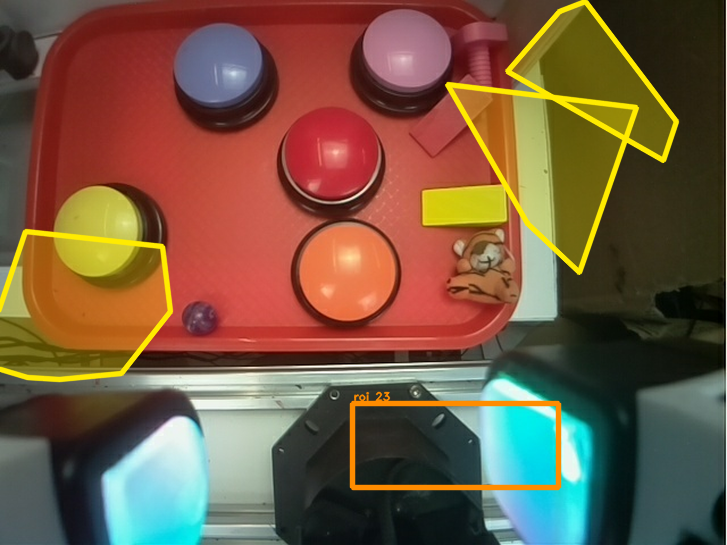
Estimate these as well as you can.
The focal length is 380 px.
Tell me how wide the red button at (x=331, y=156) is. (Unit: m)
0.08
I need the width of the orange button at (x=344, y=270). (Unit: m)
0.08
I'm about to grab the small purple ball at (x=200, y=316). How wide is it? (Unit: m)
0.03
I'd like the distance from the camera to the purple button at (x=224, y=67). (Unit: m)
0.29
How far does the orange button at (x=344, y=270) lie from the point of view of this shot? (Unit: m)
0.28
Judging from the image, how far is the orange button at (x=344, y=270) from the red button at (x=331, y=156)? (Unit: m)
0.09
